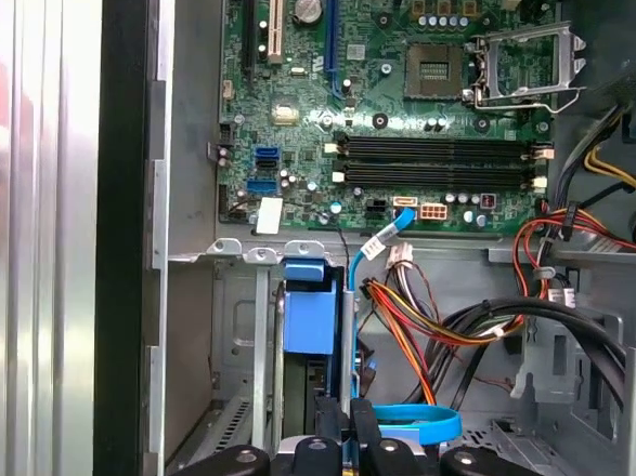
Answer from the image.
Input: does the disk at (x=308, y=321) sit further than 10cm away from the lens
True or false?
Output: true
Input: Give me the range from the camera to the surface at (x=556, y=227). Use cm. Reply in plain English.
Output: The depth of the surface at (x=556, y=227) is 29.9cm.
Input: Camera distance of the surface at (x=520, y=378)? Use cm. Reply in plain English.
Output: Seen from the camera, the surface at (x=520, y=378) lies at a depth of 27.3cm.
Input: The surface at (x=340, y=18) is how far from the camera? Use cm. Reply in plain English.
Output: The distance between the lens and the surface at (x=340, y=18) is 32.1cm.
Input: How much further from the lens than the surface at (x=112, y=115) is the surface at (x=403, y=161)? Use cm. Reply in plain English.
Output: The difference in camera distance, the surface at (x=403, y=161) minus the surface at (x=112, y=115), is 14.8cm.
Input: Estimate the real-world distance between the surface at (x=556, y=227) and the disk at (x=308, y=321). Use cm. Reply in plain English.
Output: The distance from the surface at (x=556, y=227) to the disk at (x=308, y=321) is 21.2cm.
